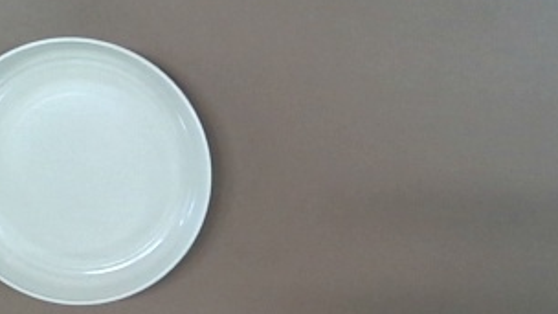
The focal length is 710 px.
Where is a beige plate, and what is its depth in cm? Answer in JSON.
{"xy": [76, 169], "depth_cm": 54.0}
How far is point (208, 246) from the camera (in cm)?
55.7
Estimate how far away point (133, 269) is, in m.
0.553
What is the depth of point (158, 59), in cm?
52.3
